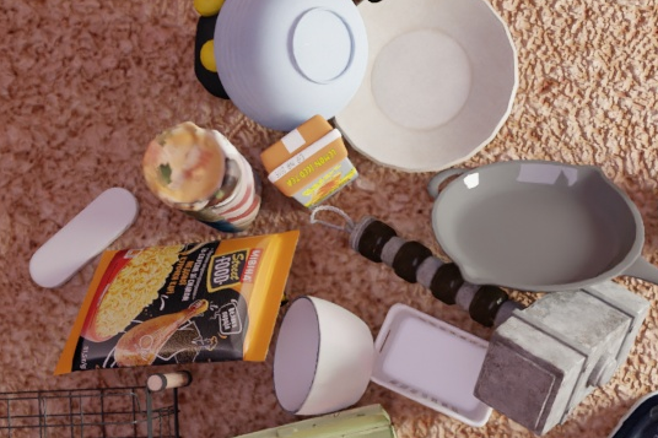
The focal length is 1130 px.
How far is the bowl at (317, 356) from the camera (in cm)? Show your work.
Edge pixels: (312, 296), (312, 416)
Physical span: about 11.5 cm
Apparent span = 416 - 296 = 120 px
Depth = focal length * physical span / apparent span = 1130 * 11.5 / 120 = 108.3 cm
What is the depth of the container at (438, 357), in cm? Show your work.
Edge pixels: (374, 359), (491, 411)
Physical span: about 12.5 cm
Apparent span = sqrt((491 - 374)^2 + (411 - 359)^2) = 128 px
Depth = focal length * physical span / apparent span = 1130 * 12.5 / 128 = 110.4 cm
